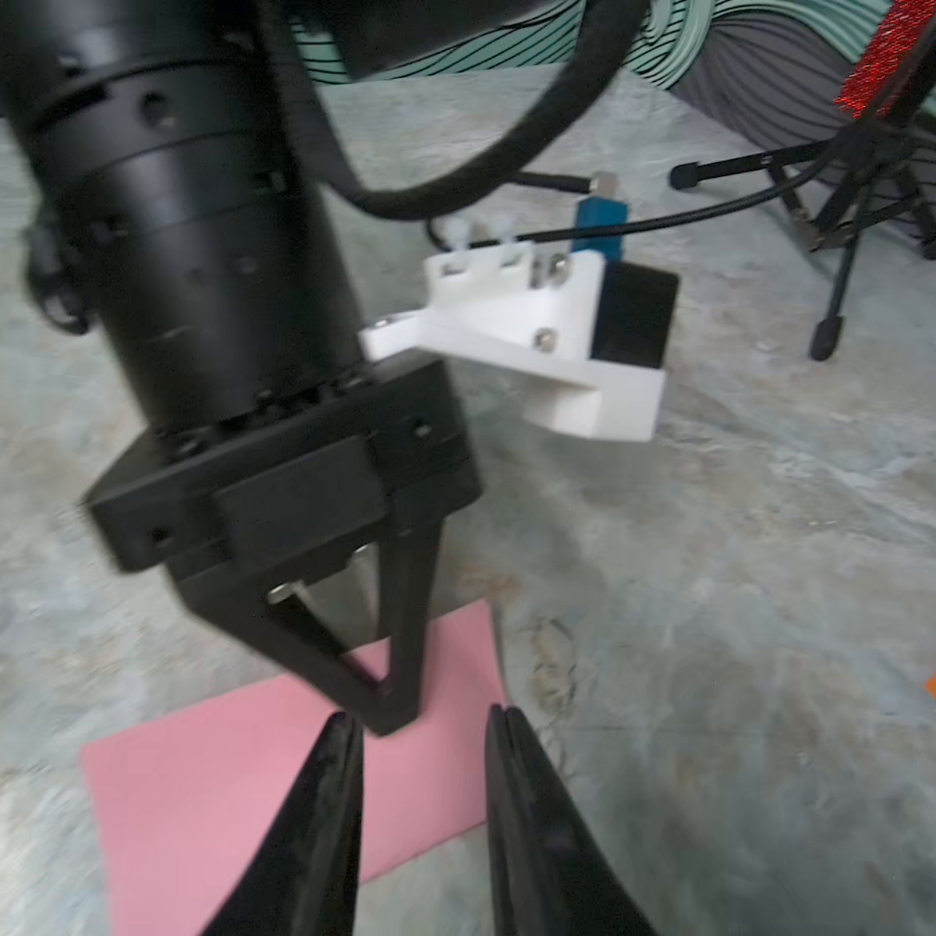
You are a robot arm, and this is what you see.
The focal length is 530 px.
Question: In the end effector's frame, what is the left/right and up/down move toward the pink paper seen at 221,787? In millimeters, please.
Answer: 57mm to the left; 57mm down.

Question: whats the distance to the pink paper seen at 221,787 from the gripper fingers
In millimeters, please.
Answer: 87mm.

